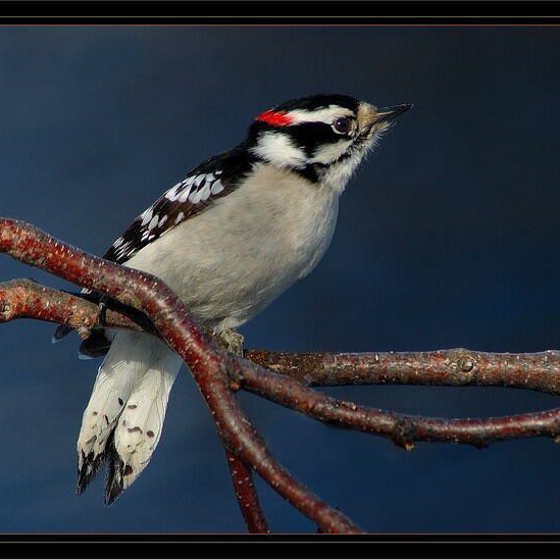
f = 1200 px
Need depth of the woodpecker from the camera.
~13.5 inches
Let me check the distance from the woodpecker at x=221, y=259 to point x=181, y=320.
~3.3 inches
Point x=130, y=346 from point x=248, y=451, distance?
~5.2 inches
Please tell me the depth of point x=130, y=346 as seen from the camera.
~14.6 inches
what is distance of point x=248, y=451 to the camera
~9.6 inches
Is the separation between point x=181, y=320 and the camera under 20 inches? True or false?
true
Please tell me the depth of point x=188, y=258 as seen from the camera.
~13.6 inches
